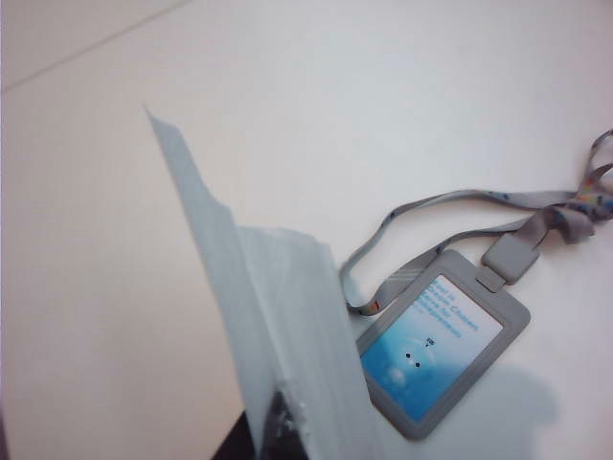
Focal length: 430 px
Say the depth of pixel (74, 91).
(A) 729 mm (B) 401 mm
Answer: (B) 401 mm
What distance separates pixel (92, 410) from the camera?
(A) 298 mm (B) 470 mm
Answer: (A) 298 mm
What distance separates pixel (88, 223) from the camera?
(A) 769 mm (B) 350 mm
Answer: (B) 350 mm
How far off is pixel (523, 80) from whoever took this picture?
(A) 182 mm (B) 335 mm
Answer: (B) 335 mm
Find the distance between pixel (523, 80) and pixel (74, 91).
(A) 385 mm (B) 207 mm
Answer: (A) 385 mm
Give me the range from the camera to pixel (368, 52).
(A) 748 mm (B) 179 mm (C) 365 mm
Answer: (C) 365 mm
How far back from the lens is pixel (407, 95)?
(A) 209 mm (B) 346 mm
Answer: (B) 346 mm
